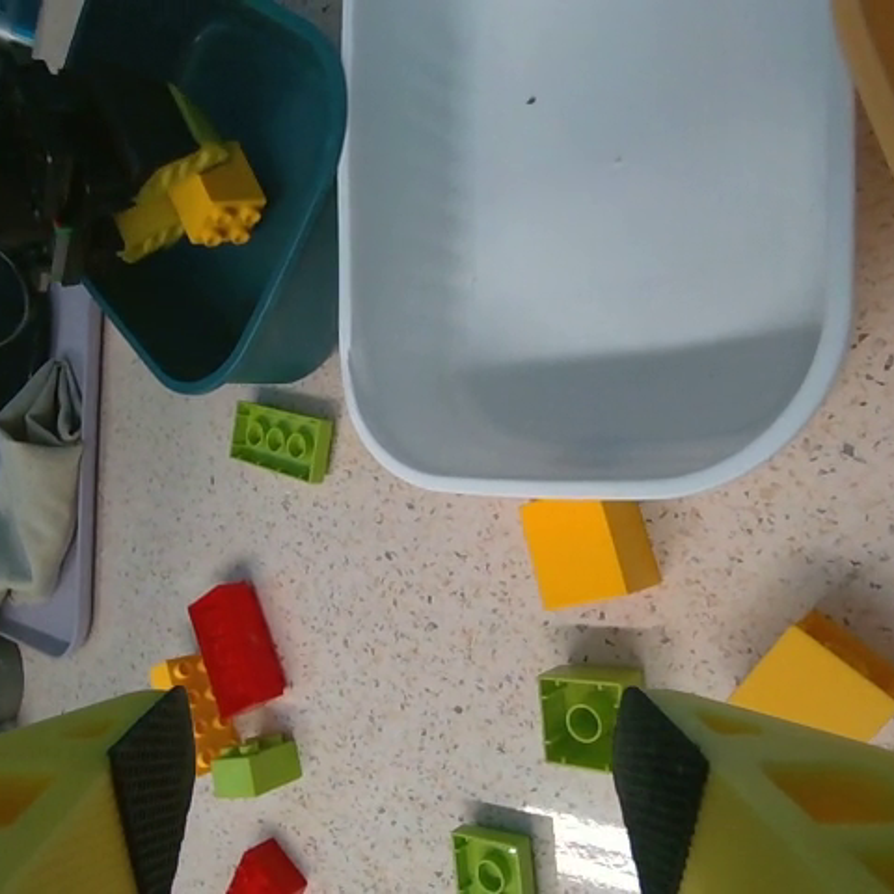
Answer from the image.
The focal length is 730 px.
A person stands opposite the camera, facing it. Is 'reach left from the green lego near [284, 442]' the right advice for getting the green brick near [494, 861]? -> yes
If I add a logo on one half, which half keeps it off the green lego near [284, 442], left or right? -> right
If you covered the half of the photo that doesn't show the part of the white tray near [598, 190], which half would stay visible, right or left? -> right
